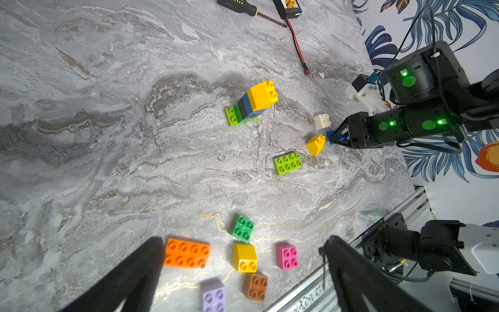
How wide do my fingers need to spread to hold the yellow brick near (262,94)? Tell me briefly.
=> It's about 41 mm across.
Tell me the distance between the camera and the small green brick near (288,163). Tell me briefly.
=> Close to 358 mm.
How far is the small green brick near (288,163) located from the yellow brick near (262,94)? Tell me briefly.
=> roughly 153 mm
